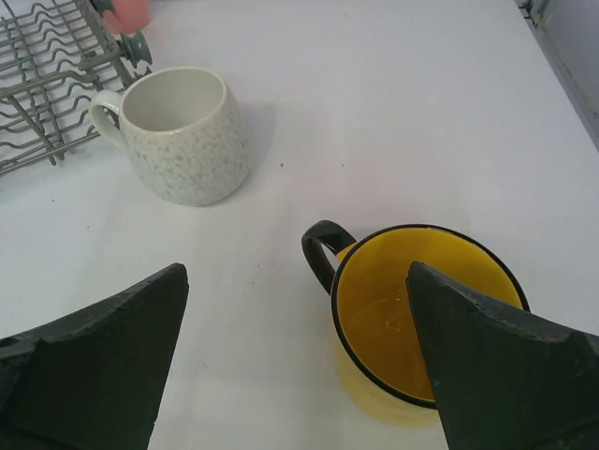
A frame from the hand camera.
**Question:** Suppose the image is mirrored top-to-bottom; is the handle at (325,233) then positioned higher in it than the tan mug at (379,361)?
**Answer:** No.

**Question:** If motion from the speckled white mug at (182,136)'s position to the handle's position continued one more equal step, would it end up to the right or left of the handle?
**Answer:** Right.

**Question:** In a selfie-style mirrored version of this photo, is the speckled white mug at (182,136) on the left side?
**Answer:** No.

